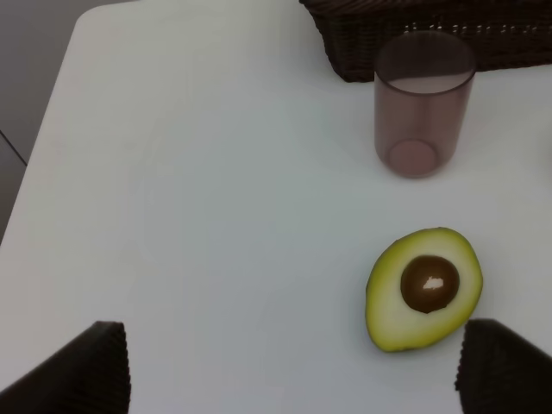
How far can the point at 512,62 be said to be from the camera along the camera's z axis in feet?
1.567

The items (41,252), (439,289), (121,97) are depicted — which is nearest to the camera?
(439,289)

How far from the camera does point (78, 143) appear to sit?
0.499 m

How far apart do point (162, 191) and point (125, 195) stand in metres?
0.033

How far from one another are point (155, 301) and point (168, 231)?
6.1 cm

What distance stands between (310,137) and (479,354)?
37.4cm

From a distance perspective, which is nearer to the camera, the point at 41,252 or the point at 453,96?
the point at 453,96

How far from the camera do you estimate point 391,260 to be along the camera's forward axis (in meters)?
0.344

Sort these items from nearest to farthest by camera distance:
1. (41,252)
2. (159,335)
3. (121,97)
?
(159,335)
(41,252)
(121,97)

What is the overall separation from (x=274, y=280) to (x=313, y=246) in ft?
0.135

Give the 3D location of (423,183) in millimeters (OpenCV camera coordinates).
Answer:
(120, -17, 426)

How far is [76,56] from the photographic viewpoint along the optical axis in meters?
0.573

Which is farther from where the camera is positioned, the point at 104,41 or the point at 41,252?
the point at 104,41

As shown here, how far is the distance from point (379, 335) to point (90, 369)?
0.838 feet

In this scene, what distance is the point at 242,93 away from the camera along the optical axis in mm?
511

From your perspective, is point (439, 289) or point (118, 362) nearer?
point (118, 362)

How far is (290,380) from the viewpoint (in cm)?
35.1

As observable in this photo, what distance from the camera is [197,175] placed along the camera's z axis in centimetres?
46.0

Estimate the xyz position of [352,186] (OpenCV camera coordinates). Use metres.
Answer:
(0.063, -0.015, 0.433)

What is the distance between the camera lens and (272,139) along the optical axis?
0.473 meters

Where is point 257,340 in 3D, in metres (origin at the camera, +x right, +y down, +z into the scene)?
(-0.013, 0.095, 0.369)

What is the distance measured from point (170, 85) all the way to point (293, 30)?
0.142 meters

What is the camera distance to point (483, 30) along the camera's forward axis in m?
0.445
